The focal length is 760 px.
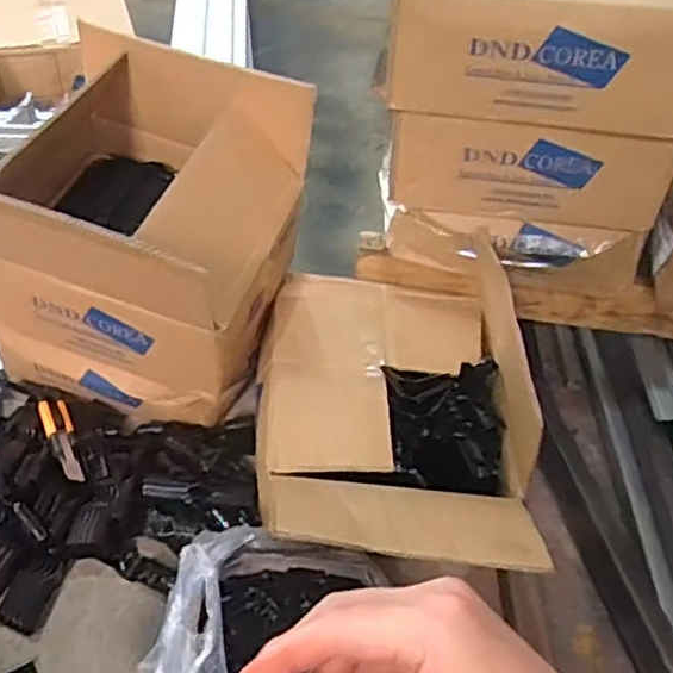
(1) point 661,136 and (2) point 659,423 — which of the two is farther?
(2) point 659,423

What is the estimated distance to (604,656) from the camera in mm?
858

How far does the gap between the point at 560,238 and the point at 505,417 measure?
0.23 m

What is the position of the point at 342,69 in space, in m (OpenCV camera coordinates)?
(0.012, -0.565, 1.590)

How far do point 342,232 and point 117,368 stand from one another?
1.665ft

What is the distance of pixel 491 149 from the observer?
84.4 centimetres

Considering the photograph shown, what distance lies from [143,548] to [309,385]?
268mm

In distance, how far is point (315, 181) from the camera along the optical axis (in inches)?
52.69

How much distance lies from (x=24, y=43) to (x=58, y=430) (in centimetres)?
80.4

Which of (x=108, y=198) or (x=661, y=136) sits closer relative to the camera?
(x=661, y=136)

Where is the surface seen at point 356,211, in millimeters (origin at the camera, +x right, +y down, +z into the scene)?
(35, -220, 1330)

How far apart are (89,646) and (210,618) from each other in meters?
0.18

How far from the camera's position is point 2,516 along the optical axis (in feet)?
2.73

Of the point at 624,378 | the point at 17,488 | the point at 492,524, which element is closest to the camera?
the point at 492,524

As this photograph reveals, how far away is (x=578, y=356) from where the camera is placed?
111.4 centimetres

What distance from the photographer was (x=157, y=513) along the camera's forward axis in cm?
87.3

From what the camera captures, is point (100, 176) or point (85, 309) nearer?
point (85, 309)

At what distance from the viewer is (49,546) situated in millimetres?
807

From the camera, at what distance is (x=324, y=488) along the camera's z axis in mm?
759

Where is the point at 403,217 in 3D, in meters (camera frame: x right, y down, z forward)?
(0.086, -0.154, 0.981)

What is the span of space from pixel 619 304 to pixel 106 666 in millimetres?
779

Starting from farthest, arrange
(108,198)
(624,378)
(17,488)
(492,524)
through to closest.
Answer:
(624,378)
(108,198)
(17,488)
(492,524)

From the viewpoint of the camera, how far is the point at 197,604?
2.427 feet
